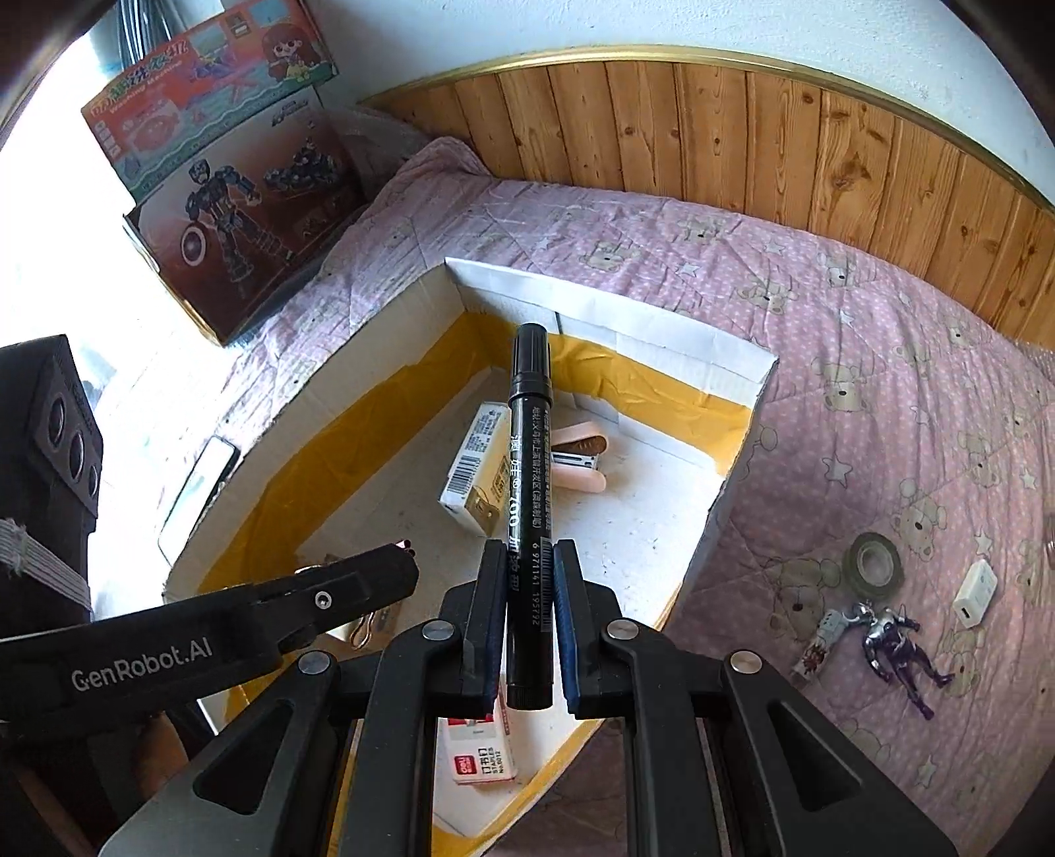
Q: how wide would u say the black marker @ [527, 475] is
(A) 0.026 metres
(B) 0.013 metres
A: B
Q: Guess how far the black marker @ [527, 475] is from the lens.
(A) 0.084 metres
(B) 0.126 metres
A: B
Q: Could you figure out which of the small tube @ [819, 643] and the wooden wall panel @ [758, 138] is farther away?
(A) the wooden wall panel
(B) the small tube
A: A
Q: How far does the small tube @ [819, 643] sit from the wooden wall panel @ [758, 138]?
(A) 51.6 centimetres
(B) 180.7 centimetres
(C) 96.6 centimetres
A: A
